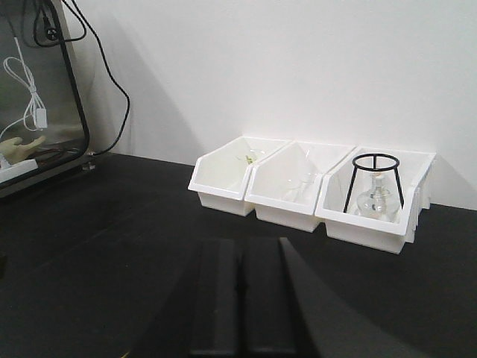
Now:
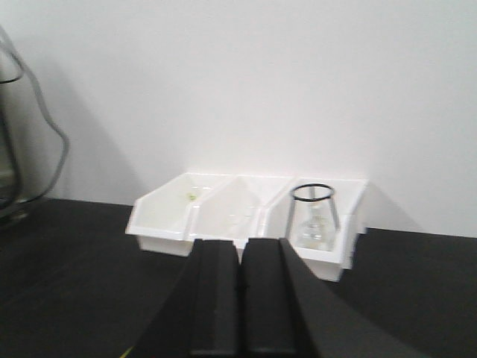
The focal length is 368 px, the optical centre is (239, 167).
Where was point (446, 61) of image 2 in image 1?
out of view
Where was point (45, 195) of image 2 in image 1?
[111, 150]
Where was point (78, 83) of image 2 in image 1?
[144, 43]
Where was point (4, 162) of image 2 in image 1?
[74, 117]
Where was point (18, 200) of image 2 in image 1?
[87, 152]
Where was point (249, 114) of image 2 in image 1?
[313, 78]
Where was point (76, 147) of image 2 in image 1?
[139, 106]
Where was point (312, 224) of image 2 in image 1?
[374, 194]
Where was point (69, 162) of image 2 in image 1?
[133, 120]
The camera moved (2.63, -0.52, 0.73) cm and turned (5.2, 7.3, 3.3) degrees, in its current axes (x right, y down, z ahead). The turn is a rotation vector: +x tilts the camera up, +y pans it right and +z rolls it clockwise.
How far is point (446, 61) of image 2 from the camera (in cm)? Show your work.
Same point in image 1: out of view, so can't triangulate
Depth by eye ≈ 65.0 cm
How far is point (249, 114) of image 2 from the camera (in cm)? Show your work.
Same point in image 1: (313, 78)
Lens distortion: small
With the camera's turn undone = (313, 78) rotated by (-5.2, -7.3, -3.3) degrees = (260, 111)
Parallax in x = 260 − 249 = 11 px
Pixels from centre = 260 − 239 = 21 px
Depth = (focal length × move right − pixels from centre × move ahead) ÷ parallax = (368 × 2.63 − 21 × 0.73) ÷ 11 = (967.84 − 15.33) ÷ 11 = 952.51 ÷ 11 = 86.6 cm
